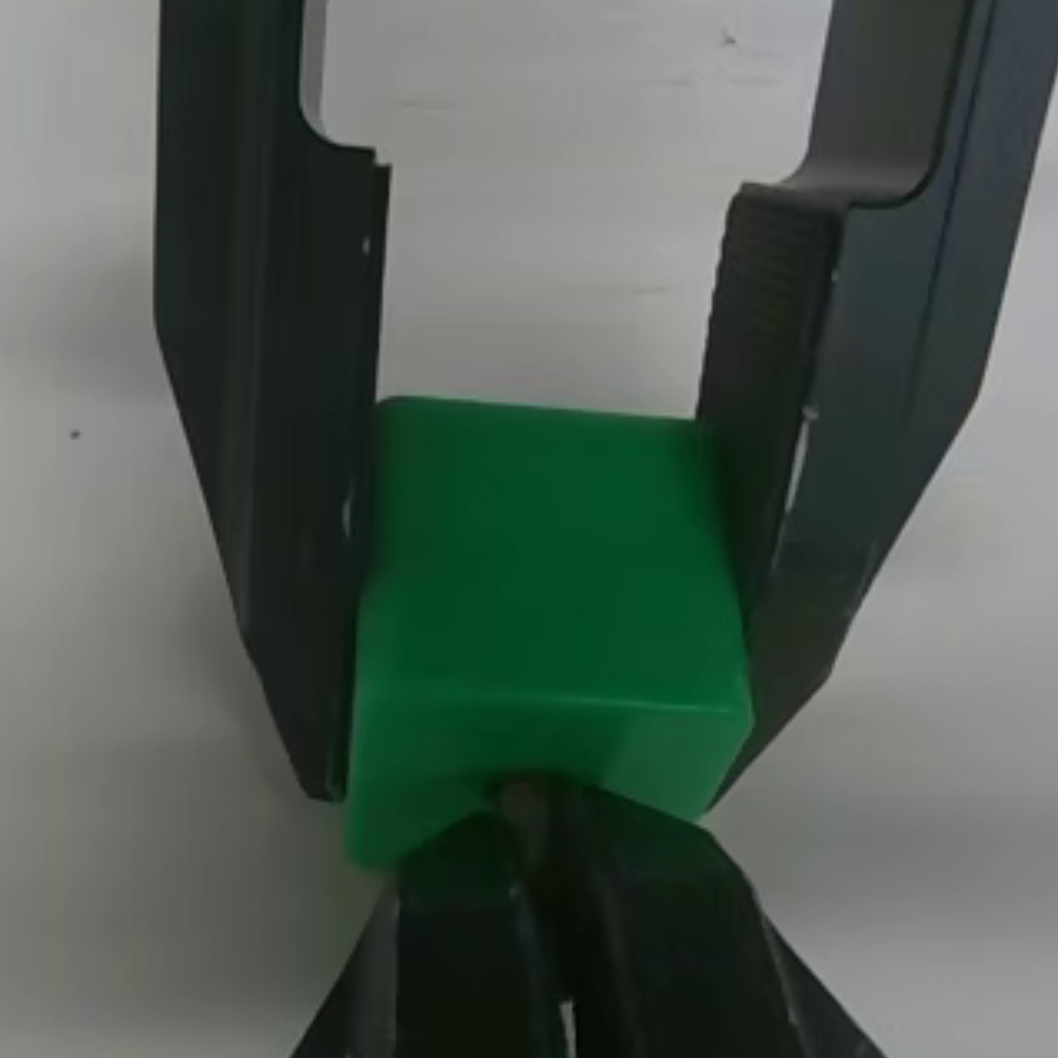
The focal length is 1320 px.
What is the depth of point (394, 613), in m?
0.090
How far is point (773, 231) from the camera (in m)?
0.090
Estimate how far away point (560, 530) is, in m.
0.095
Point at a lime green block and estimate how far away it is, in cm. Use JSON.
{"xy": [550, 610], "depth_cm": 9.1}
